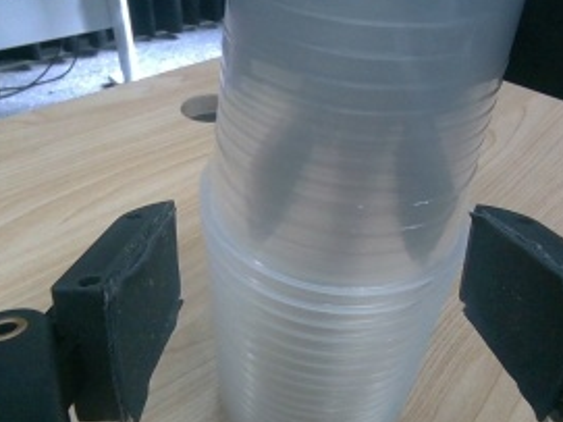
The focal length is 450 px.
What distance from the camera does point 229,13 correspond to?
3.37 inches

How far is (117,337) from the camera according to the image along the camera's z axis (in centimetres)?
6.9

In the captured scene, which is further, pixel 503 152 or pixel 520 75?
pixel 520 75

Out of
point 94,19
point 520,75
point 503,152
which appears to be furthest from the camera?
point 94,19

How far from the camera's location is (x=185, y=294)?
0.21 m

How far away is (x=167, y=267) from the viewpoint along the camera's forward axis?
3.65 inches

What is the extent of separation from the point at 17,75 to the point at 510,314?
2051mm

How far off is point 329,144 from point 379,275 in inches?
1.22

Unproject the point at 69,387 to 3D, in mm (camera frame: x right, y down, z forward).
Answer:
(-31, 26, 65)

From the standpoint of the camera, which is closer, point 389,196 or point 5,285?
point 389,196

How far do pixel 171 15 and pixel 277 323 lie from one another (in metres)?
2.30

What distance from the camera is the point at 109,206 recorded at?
26.1cm

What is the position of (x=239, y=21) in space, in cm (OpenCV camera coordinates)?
(-0.8, -3.4, 8.2)

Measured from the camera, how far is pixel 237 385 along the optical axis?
5.32 inches

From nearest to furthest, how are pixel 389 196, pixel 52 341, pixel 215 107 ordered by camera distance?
pixel 52 341
pixel 389 196
pixel 215 107

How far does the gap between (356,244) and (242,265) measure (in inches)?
1.10

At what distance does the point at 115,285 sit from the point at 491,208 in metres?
0.08

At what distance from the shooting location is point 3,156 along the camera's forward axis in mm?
296

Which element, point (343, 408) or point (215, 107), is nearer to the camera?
point (343, 408)

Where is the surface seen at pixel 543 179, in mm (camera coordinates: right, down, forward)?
(176, -21, 303)

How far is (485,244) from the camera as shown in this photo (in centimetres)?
9.5

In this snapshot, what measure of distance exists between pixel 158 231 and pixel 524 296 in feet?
0.23

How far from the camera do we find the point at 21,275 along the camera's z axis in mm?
217
